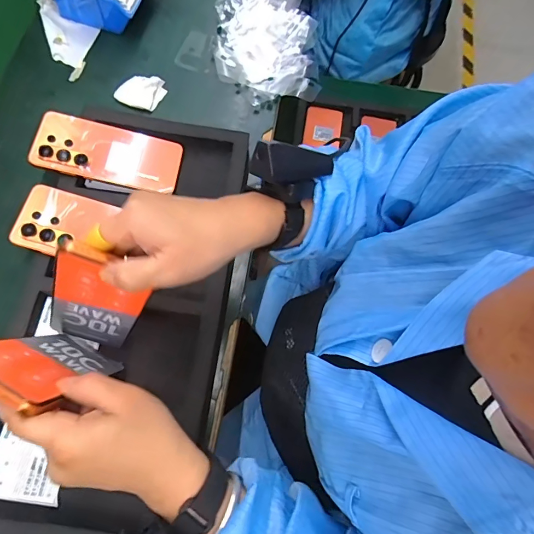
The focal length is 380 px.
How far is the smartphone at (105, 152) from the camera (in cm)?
49.2
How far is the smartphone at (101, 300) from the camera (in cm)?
35.3
